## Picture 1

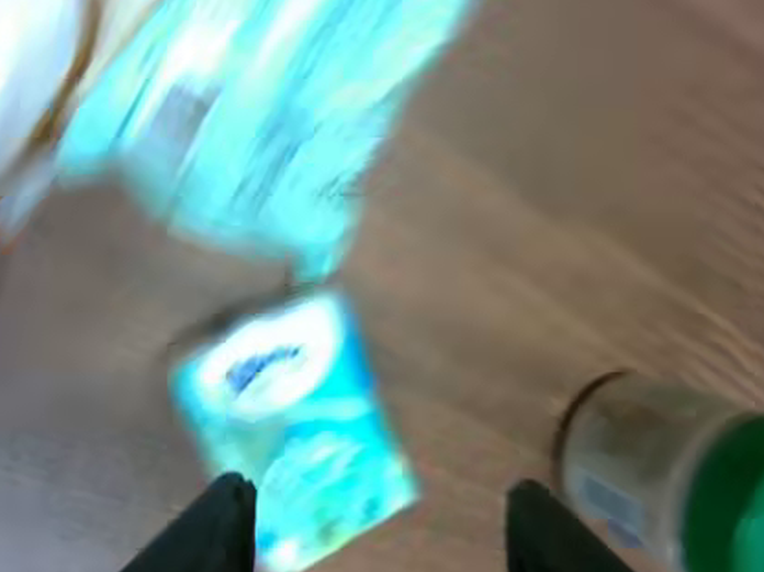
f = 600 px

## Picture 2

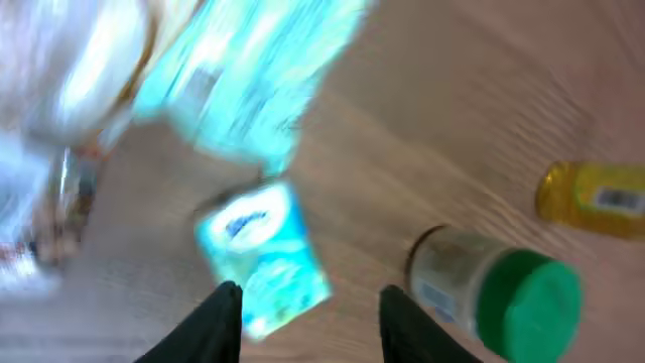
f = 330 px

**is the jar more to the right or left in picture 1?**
right

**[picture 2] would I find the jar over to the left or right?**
right

